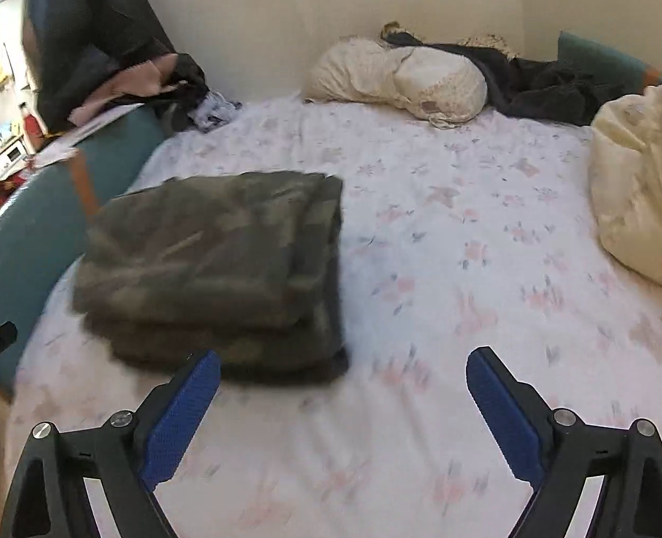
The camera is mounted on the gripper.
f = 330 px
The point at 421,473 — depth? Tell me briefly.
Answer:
About 22.0 cm from the camera.
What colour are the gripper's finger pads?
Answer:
The gripper's finger pads are dark blue.
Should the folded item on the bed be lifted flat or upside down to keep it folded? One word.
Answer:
Flat
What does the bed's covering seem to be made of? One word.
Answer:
Fabric
